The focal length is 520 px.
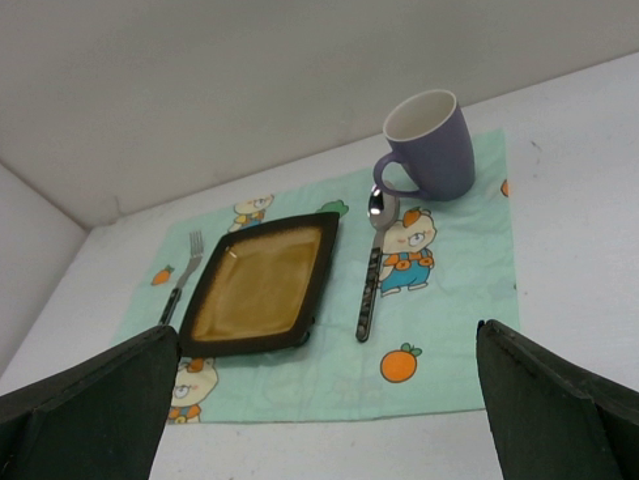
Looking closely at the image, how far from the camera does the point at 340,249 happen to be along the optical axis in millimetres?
616

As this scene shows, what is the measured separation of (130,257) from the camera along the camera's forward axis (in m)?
0.883

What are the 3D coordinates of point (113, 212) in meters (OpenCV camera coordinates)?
(-0.393, -0.051, 1.004)

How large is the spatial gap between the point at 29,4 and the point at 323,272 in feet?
1.772

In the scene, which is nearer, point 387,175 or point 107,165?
point 387,175

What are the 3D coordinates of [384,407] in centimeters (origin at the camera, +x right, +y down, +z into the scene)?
(5.8, 14.7, 44.6)

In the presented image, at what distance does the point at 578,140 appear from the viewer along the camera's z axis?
0.544m

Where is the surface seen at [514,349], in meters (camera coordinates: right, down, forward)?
(0.045, 0.025, 0.116)

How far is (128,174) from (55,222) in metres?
0.205

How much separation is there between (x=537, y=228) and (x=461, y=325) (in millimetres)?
125

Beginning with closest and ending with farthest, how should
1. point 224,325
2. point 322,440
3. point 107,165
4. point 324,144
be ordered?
point 322,440 < point 224,325 < point 324,144 < point 107,165

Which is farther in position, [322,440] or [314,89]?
[314,89]

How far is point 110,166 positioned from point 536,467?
36.33 inches

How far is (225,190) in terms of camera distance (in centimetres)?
86.7

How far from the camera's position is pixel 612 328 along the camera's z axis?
1.283ft

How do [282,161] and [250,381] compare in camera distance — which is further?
[282,161]

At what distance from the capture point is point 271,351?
1.773 ft

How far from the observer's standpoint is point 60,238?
1004 millimetres

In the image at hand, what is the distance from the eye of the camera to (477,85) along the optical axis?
66.8cm

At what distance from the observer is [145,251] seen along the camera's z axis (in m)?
0.864

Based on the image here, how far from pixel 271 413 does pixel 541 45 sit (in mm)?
523

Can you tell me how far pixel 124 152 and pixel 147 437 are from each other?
82.9 centimetres

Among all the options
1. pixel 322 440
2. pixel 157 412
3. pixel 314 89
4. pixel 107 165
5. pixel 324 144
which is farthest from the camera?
pixel 107 165
